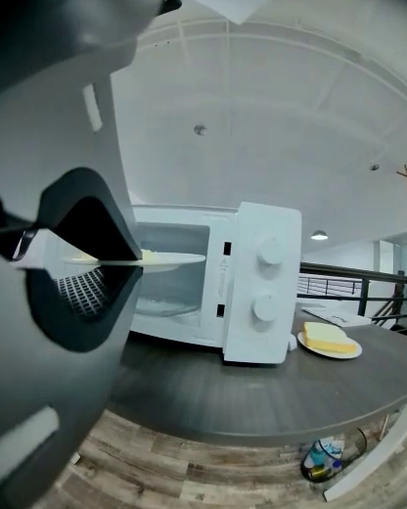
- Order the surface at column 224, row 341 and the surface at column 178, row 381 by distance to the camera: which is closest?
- The surface at column 178, row 381
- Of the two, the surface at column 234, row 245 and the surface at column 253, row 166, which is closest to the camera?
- The surface at column 234, row 245
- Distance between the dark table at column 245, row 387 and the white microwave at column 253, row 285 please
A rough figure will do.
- 147 millimetres
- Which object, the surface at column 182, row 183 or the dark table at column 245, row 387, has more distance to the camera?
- The surface at column 182, row 183
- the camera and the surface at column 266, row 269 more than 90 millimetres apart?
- Yes
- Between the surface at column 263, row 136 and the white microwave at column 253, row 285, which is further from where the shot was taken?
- The surface at column 263, row 136
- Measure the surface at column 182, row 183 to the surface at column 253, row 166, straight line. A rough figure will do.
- 1937 millimetres
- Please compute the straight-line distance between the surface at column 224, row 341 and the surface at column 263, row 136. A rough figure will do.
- 3527 millimetres
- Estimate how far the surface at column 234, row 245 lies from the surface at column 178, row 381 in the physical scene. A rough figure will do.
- 220 millimetres
